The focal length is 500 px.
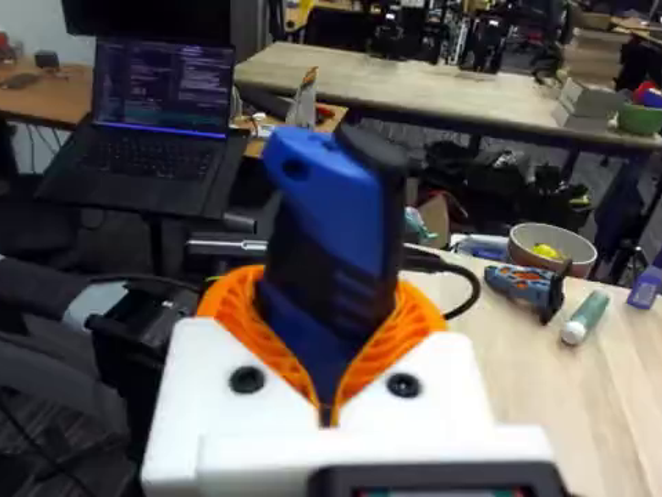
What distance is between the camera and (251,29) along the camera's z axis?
2740 millimetres

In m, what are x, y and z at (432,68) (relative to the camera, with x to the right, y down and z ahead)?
(0.552, -0.985, 2.764)

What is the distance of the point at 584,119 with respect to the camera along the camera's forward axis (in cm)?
203.1

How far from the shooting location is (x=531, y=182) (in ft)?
8.65

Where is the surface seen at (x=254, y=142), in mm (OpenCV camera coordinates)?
(-223, -307, 1454)

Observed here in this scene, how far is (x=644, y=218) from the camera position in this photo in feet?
6.86

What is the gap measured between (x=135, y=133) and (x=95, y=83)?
138mm

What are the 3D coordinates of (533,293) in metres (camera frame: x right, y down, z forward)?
(0.301, 0.067, 0.765)

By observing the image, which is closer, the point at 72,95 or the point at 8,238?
the point at 8,238

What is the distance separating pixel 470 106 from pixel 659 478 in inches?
72.62

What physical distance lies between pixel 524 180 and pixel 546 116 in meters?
0.53

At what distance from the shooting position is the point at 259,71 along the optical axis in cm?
223.0

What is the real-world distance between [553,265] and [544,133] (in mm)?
1354

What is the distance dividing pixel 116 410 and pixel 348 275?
29.1cm

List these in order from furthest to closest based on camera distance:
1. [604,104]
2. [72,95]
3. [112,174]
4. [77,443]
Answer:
[604,104], [72,95], [77,443], [112,174]

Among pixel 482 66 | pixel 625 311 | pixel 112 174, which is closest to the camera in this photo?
pixel 625 311

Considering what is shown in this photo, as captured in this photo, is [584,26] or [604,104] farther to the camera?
[584,26]

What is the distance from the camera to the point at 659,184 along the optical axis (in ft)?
6.62

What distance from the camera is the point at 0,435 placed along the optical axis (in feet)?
4.82

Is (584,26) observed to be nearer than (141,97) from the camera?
No

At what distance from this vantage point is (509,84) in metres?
2.60

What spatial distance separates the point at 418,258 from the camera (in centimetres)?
30.7

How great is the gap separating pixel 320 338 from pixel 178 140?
3.232 ft
